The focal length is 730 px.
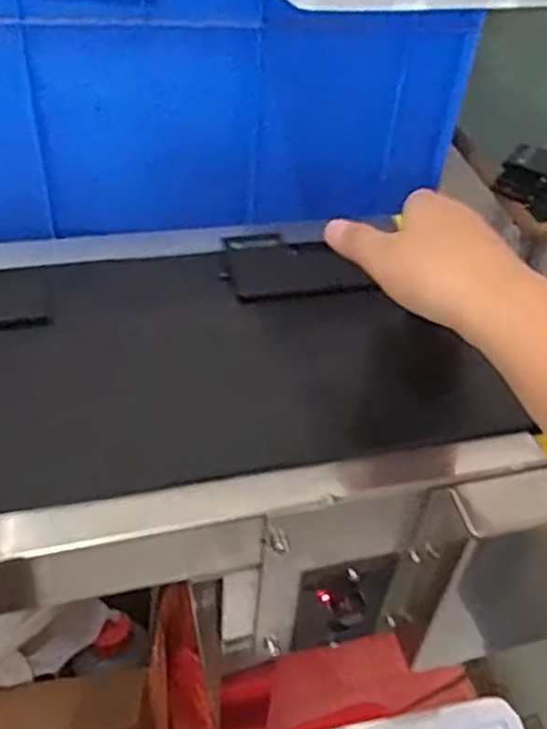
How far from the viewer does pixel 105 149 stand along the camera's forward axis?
24.56 inches

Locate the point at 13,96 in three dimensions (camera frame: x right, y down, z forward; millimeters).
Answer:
(-200, -206, 577)

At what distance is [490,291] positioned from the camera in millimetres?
324

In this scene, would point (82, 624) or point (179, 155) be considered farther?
point (82, 624)

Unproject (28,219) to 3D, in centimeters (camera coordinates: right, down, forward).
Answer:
(-21.2, -12.5, 64.5)

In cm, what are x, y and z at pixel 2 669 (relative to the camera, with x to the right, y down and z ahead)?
(-26.7, 30.1, 72.2)

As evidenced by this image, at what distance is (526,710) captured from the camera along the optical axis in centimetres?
107.2

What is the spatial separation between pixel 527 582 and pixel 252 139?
21.47 inches

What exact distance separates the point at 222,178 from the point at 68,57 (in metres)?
0.157

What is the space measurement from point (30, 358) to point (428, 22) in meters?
0.418

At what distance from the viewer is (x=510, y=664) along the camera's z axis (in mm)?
1107

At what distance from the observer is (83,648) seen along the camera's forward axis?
0.802 m

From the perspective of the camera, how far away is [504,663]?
43.57 inches

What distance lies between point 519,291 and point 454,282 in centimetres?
3.3

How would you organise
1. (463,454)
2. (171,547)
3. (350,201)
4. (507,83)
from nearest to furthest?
(171,547) < (463,454) < (350,201) < (507,83)

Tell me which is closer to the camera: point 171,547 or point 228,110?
point 171,547

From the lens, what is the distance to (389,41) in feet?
1.988

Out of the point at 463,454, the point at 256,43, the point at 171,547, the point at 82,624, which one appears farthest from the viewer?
the point at 82,624

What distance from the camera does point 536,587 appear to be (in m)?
0.782

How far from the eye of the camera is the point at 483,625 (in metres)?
0.785

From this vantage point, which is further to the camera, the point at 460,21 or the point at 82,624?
the point at 82,624

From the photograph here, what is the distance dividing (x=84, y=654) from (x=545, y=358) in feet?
2.233

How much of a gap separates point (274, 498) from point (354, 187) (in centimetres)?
41.1
